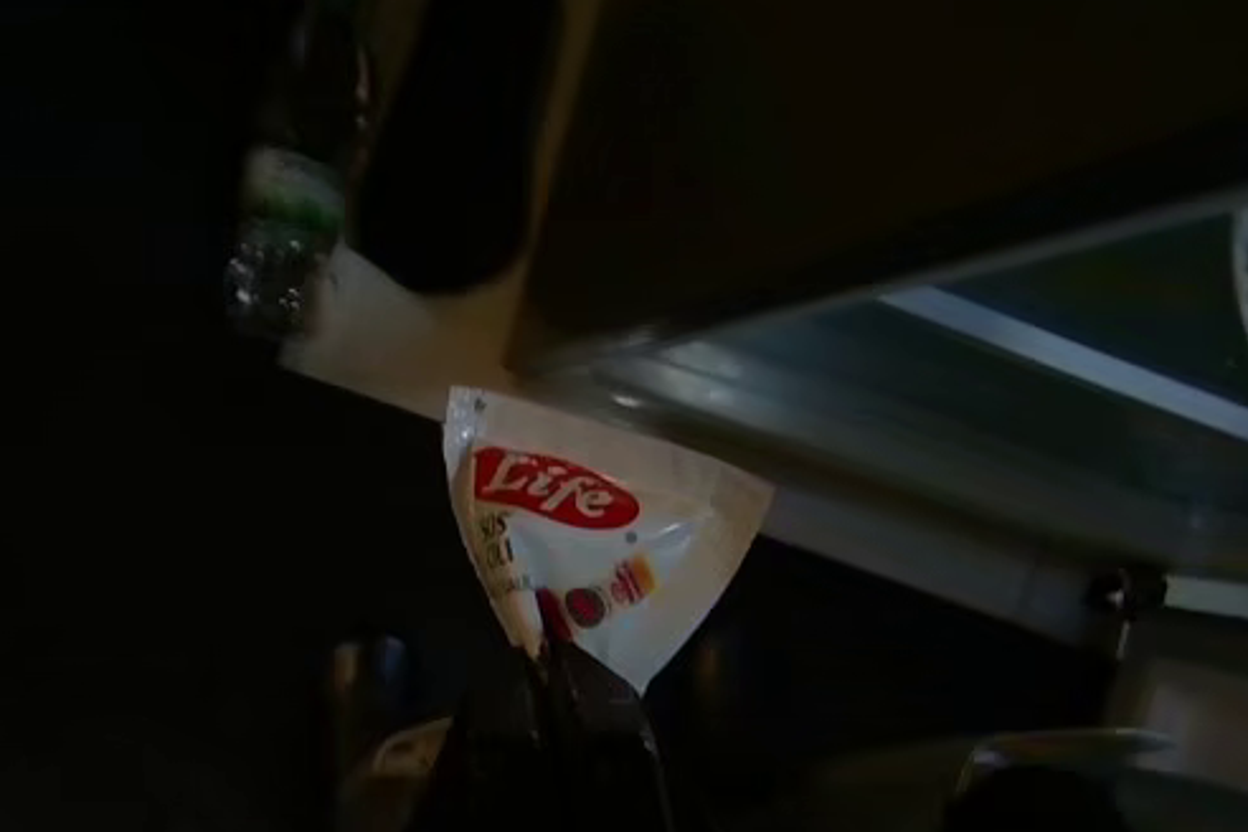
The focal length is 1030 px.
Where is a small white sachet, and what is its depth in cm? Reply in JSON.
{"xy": [594, 531], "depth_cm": 11.8}
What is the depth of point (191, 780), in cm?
57.5
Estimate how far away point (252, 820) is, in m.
0.583
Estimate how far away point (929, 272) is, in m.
0.260
